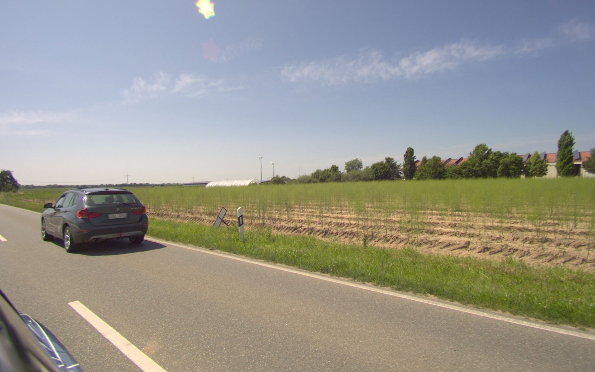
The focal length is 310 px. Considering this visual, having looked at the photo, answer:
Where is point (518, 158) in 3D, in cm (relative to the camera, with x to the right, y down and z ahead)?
(5222, -592, 7149)

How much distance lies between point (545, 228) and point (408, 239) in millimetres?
4831

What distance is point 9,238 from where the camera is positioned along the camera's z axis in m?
10.0

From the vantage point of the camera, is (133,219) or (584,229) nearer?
(133,219)

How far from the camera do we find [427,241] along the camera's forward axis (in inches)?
329

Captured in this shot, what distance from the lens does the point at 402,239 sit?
8772 mm

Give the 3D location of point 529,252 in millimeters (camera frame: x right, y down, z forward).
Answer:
(5235, 1453, 6849)

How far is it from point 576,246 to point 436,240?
3.38m

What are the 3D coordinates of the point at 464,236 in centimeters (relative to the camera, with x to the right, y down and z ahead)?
(530, 154, 956)

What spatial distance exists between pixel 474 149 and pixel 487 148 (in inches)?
115

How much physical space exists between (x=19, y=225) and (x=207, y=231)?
10.4 m

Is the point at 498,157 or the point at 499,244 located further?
the point at 498,157

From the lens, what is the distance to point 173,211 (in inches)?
272

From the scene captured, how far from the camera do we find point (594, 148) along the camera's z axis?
65.8 metres

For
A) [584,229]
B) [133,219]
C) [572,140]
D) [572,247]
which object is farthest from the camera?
[572,140]

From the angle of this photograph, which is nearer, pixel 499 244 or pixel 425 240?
pixel 499 244

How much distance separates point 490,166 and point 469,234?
78.1 m

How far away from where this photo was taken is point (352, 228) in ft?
40.3

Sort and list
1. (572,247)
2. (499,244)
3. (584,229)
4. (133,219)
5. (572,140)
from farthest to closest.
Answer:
(572,140) > (584,229) > (572,247) > (499,244) > (133,219)

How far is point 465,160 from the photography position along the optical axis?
262 feet

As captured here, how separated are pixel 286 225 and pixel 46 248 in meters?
7.36

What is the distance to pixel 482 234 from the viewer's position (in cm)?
927

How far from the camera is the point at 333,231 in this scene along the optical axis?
34.2 feet
